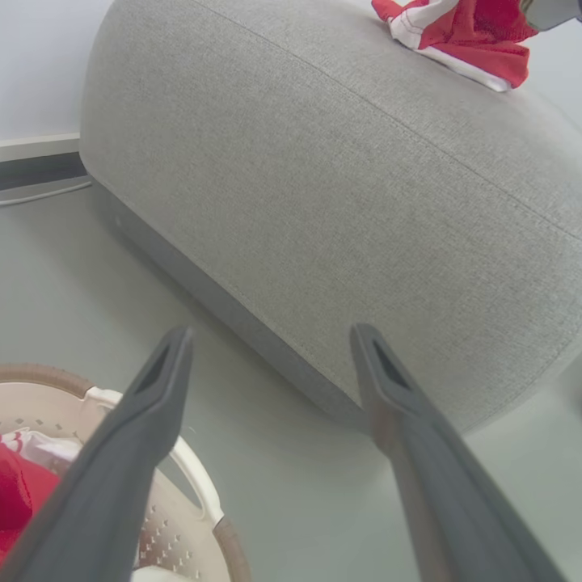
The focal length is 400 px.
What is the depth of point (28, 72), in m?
0.50
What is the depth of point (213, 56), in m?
0.34
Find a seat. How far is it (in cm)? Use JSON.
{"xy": [343, 203], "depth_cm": 31.5}
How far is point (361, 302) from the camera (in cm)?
33.4
